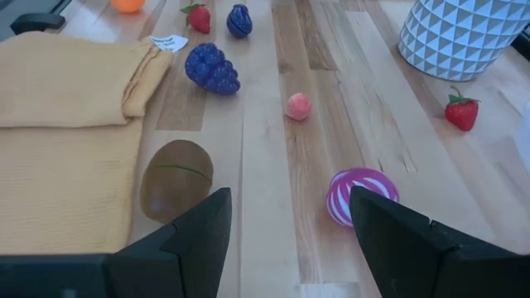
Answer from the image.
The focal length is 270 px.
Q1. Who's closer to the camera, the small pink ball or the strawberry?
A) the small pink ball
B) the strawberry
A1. A) the small pink ball

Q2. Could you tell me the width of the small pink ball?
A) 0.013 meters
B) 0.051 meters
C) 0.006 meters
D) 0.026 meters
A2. D) 0.026 meters

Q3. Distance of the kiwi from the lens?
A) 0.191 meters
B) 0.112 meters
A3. A) 0.191 meters

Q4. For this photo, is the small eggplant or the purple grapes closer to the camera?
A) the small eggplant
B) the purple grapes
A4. B) the purple grapes

